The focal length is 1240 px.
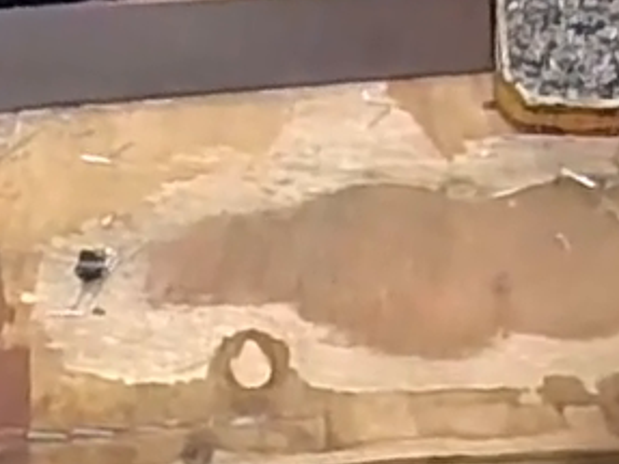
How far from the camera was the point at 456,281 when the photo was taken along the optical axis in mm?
446

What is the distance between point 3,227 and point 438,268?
15.9 cm

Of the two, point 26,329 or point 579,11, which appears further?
point 579,11

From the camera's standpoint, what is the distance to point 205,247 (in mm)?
455

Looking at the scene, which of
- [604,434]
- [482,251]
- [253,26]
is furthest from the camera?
[253,26]

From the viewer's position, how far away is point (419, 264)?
45.1 centimetres

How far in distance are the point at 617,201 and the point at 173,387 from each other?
0.582 feet

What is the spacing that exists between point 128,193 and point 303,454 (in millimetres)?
126

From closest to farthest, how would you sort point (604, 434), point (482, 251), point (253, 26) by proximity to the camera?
point (604, 434)
point (482, 251)
point (253, 26)

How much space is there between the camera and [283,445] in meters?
0.407

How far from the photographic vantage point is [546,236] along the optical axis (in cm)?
45.4

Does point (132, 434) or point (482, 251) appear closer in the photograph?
point (132, 434)

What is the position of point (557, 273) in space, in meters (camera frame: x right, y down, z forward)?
(0.090, 0.015, 0.445)

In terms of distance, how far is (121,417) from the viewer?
0.414m

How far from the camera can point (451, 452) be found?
0.404 m

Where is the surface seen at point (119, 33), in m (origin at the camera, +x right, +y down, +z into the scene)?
(-0.075, -0.079, 0.494)

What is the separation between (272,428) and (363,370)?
0.037 metres

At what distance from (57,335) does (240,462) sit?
8.0 cm

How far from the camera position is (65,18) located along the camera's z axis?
0.491 metres

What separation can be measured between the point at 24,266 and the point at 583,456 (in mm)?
205

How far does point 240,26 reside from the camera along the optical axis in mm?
500

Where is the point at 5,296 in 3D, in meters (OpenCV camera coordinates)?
(-0.106, 0.022, 0.442)
